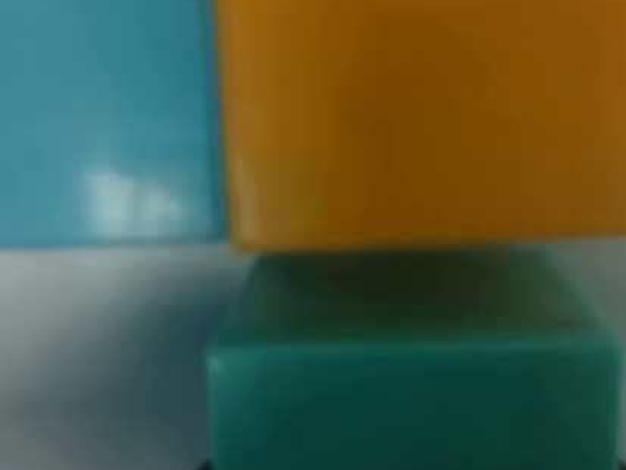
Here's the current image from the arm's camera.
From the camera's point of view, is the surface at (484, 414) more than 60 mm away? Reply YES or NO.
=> YES
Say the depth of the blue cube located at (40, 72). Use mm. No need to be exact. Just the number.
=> 88
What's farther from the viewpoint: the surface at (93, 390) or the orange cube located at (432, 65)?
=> surface at (93, 390)
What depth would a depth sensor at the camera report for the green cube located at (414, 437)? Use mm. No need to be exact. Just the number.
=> 89
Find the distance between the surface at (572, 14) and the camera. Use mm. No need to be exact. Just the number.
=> 79
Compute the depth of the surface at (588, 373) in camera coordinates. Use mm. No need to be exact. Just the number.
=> 88
